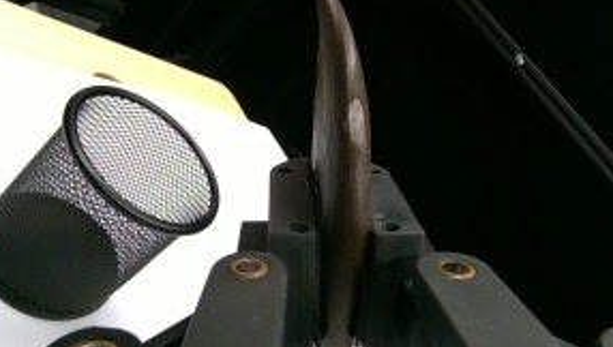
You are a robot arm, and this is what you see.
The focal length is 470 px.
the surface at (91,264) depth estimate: 22.4 centimeters
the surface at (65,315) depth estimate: 24.8 centimeters
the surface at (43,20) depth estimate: 44.7 centimeters
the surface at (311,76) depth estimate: 142.0 centimeters
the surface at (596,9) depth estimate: 106.7 centimeters
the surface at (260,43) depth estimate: 149.9 centimeters
